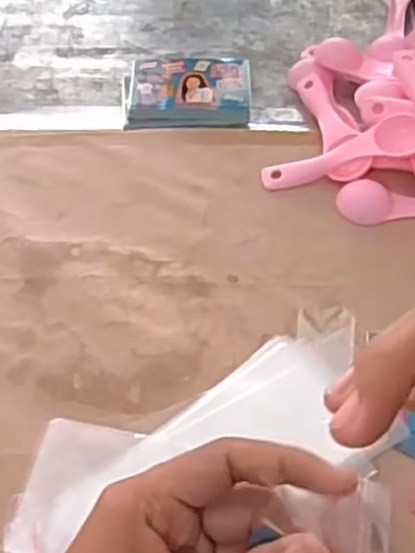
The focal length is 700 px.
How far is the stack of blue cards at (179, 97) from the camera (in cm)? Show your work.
Edges: (123, 93), (251, 91)
Actual span ≈ 9.8 cm
Span in pixels = sqrt((251 - 123)^2 + (93 - 91)^2) = 128 px
Depth = focal length * actual span / span in pixels = 700 * 9.8 / 128 = 53.6 cm
